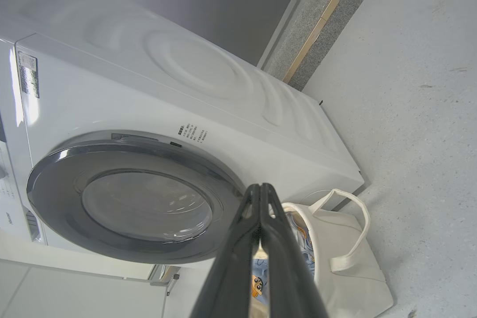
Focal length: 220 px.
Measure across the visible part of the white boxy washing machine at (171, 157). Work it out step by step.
Actual size ≈ 69.1 cm
Opposite edges: (171, 22), (171, 263)
Size in the image = 263 − 22 = 241 px
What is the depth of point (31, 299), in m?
1.550
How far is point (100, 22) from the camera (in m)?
0.422
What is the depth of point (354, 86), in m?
0.744
